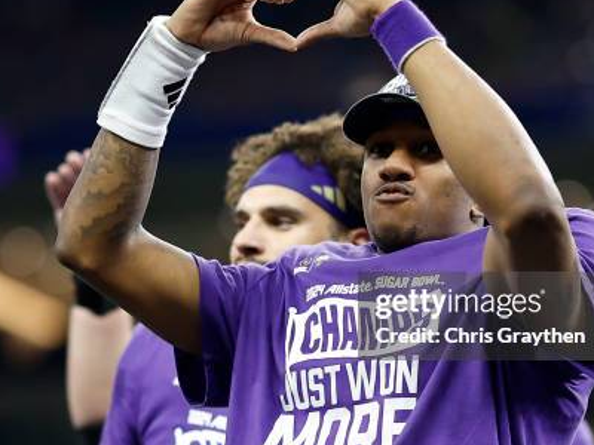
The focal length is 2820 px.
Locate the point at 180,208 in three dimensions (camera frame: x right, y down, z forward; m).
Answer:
(-1.36, -0.16, 32.80)

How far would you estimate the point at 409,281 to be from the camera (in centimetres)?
530

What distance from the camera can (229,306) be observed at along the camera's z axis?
5.61m

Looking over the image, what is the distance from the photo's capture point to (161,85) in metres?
5.40

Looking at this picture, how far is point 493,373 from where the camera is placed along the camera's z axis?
16.5 ft

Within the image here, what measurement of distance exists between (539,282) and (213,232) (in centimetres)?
3058

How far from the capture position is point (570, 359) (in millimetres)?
4828

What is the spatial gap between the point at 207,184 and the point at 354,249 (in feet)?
83.9

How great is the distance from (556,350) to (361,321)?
56 cm

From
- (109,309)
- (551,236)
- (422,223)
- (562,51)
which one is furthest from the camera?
(562,51)

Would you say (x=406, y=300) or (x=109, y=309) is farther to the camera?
(x=109, y=309)

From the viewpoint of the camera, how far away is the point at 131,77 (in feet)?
17.8

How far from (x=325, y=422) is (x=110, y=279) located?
20.4 inches

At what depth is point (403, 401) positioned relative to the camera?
506 cm

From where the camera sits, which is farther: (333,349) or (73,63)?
(73,63)

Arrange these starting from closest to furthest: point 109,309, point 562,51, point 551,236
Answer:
point 551,236 → point 109,309 → point 562,51

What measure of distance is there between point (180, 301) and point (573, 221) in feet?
2.64

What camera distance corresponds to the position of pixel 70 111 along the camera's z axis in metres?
29.7

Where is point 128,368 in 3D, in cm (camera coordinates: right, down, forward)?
(-46, 40, 768)

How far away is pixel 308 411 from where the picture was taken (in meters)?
5.27

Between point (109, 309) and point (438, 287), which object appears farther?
point (109, 309)

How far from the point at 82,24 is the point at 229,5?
27.6 m

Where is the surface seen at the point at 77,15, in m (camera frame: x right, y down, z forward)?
(-2.60, -2.46, 33.38)
